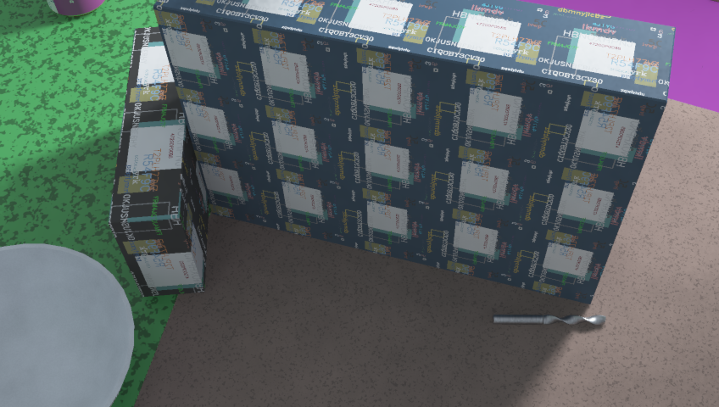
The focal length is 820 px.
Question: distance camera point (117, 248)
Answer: 58.0 cm

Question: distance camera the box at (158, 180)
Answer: 50.5 cm

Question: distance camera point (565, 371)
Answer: 51.4 cm

